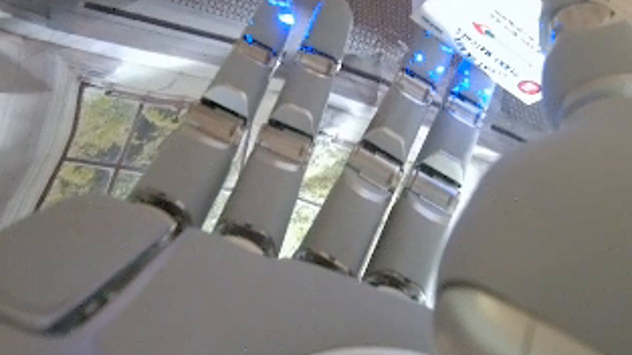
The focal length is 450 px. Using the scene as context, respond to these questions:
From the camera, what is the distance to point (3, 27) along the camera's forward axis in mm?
426

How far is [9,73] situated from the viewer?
1.409ft

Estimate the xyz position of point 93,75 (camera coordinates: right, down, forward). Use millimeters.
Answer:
(-209, -91, 443)

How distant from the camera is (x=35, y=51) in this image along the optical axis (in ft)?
1.422

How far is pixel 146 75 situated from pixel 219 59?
70mm

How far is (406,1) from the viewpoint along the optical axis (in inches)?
19.60

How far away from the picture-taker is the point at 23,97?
0.432 m

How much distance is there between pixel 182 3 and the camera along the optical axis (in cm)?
43.3

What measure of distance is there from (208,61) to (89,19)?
10.9cm

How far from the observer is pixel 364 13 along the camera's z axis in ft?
1.539

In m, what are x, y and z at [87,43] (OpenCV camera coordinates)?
(-0.210, -0.117, 0.433)

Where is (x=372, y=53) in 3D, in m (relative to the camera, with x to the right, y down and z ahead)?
(0.062, -0.123, 0.467)

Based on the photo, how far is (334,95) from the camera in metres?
0.463

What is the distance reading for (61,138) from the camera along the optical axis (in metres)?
0.443
